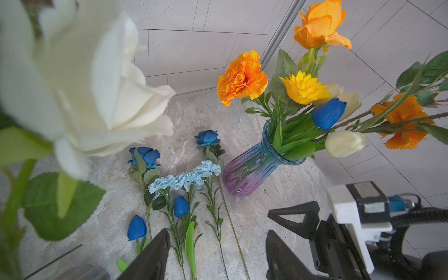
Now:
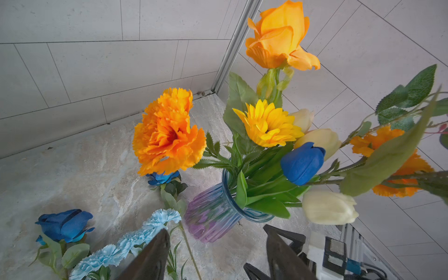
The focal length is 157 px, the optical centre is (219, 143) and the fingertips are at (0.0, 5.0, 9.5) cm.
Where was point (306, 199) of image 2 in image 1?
[328, 137]
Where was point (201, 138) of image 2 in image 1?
[266, 79]
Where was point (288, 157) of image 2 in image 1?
[317, 109]
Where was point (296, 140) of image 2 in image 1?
[325, 98]
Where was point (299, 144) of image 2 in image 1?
[327, 100]
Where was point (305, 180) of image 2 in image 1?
[329, 124]
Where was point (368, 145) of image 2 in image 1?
[385, 109]
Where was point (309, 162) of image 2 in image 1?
[333, 110]
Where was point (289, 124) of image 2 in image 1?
[321, 90]
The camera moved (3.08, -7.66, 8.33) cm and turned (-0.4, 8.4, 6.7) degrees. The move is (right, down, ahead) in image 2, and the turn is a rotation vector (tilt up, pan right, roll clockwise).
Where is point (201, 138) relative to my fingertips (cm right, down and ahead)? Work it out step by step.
In image 1: (266, 79)
Lens distortion: small, but non-square pixels can throw off triangulation
Depth ≈ 11.1 cm
Right of the camera = (x - centre x) * depth / focal length = (201 - 219) * 11.1 / 157 = -1.3 cm
Down from the camera = (y - centre y) * depth / focal length = (138 - 143) * 11.1 / 157 = -0.4 cm
From the fingertips = (right, down, depth) - fingertips = (-1.3, -0.4, 11.1) - (0.0, 5.0, 9.5) = (-1.3, -5.4, 1.6) cm
Between the fingers? no
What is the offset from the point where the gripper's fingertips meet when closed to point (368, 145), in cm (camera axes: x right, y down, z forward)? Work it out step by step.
In image 1: (385, 109)
Lens distortion: small
Corrected for the turn = (385, 109) rotated by (0.4, -8.4, -6.7) degrees = (339, 97)
Parallax in y = 97 - 145 = -48 px
Pixels from centre = 97 - 143 = -46 px
Depth = (focal length * move down - pixels from centre * move ahead) / parallax = (157 * (-7.66) - (-46) * 8.33) / (-48) = (-1202.62 - (-383.18)) / (-48) = -819.44 / (-48) = 17.1 cm
Right of the camera ≈ 16.4 cm
Down from the camera ≈ 0.1 cm
From the fingertips = (right, down, depth) - fingertips = (16.4, 0.1, 17.1) - (0.0, 5.0, 9.5) = (16.4, -4.9, 7.6) cm
Between the fingers? no
